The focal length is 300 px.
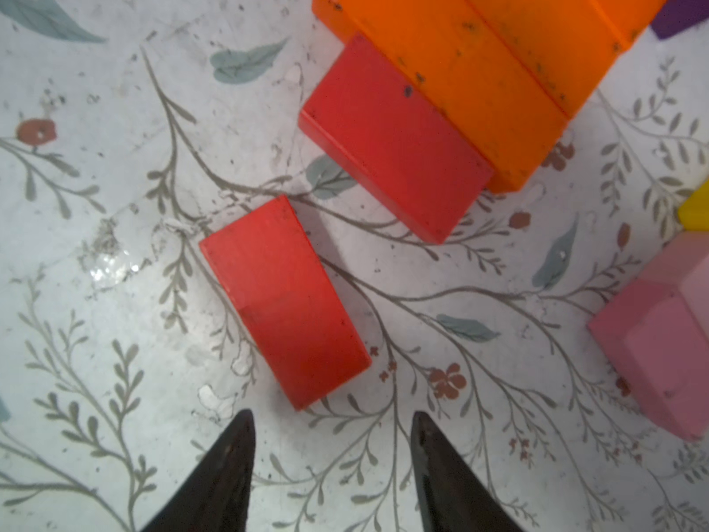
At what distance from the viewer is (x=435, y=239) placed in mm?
103

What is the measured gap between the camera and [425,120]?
0.10 m

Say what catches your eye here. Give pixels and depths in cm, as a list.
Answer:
- loose red block (283, 299): 9.3 cm
- red bar (394, 138): 9.5 cm

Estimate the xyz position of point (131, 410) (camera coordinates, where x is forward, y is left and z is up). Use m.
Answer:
(0.101, 0.080, -0.048)

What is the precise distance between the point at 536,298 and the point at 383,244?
0.07m

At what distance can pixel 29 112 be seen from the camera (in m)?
0.08

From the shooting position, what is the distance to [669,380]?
129 mm

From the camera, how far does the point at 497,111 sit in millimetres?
101

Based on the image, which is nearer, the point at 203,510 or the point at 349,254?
the point at 203,510

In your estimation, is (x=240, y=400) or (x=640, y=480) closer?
(x=240, y=400)

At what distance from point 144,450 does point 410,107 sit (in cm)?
14.5

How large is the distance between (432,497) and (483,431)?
0.06 m

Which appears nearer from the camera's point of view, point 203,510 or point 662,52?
point 203,510

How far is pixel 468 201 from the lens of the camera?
0.10m

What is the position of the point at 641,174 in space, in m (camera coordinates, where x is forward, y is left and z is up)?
(0.133, -0.119, 0.036)

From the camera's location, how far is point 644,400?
0.462 ft

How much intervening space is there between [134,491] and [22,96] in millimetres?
129

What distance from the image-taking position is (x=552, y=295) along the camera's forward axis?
131 mm
